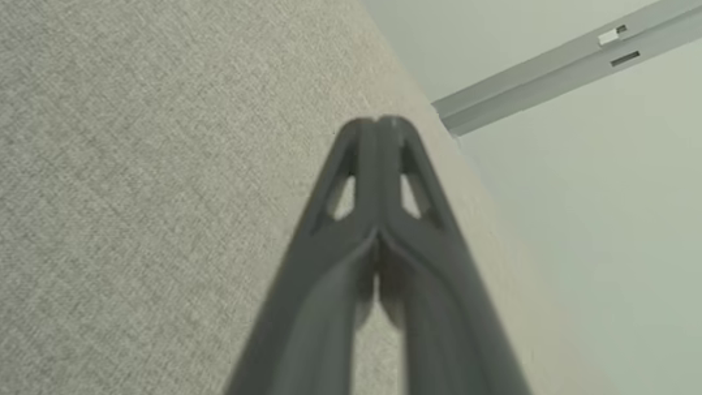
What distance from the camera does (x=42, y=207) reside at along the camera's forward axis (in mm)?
166

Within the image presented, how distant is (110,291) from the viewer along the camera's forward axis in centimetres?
17.6

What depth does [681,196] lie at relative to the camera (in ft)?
2.864

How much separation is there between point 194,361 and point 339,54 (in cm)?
19.2

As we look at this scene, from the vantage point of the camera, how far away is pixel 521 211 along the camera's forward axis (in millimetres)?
957

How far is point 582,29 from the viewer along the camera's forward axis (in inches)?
28.70

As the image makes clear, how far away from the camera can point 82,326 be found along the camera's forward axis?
0.549 feet

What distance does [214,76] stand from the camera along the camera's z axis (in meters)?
0.238

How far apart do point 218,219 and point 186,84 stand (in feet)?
0.164

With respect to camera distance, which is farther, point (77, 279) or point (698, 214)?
point (698, 214)

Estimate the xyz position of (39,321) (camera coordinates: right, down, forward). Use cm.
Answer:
(-7.5, 3.0, 15.9)

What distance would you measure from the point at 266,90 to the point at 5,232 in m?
0.129

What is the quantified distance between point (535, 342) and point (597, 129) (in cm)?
48.4

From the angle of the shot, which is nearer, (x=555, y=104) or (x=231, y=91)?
(x=231, y=91)

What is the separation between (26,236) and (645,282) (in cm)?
99.8

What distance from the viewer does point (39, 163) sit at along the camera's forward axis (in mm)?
168

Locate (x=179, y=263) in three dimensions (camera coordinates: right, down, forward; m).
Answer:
(-0.051, 0.020, 0.198)

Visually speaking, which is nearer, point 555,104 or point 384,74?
point 384,74

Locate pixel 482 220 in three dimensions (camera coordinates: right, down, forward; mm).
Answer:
(88, 15, 429)

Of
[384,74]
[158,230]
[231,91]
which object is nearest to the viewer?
[158,230]

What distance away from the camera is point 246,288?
219 millimetres

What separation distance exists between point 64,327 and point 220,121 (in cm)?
9.4

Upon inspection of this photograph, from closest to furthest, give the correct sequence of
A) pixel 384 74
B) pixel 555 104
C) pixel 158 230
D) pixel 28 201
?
pixel 28 201 → pixel 158 230 → pixel 384 74 → pixel 555 104
